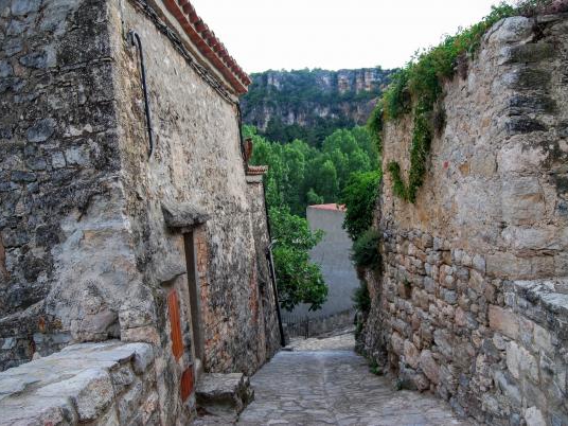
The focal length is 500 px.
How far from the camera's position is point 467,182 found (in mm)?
4112

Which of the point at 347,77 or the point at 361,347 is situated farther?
the point at 347,77

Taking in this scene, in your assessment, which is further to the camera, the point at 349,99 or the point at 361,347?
the point at 349,99

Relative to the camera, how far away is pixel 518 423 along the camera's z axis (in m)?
3.32

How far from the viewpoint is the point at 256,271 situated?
929 centimetres

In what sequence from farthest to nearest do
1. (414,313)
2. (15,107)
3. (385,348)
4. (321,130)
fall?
1. (321,130)
2. (385,348)
3. (414,313)
4. (15,107)

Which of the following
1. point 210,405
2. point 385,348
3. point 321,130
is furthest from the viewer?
point 321,130

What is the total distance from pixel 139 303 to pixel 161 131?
6.26 ft

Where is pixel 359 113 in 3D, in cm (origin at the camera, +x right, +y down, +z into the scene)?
(1011, -1320, 6580)

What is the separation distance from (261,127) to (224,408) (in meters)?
61.0

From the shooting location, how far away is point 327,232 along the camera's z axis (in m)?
24.2

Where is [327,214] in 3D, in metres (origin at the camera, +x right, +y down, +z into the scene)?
(2.13, 0.08, 23.93)

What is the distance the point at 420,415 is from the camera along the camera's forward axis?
4.56 meters

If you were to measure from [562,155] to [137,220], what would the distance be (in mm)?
3028

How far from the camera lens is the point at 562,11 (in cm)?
340

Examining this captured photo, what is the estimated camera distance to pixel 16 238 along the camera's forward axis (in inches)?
144

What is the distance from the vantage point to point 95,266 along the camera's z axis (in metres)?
3.45

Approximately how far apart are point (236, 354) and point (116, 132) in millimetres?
4286

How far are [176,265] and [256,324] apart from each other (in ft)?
15.1

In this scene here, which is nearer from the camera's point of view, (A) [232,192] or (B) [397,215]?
(B) [397,215]

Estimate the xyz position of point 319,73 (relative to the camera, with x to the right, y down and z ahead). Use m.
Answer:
(5.61, -21.96, 77.96)

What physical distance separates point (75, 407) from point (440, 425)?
10.2ft

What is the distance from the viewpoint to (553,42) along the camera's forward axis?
3396 mm
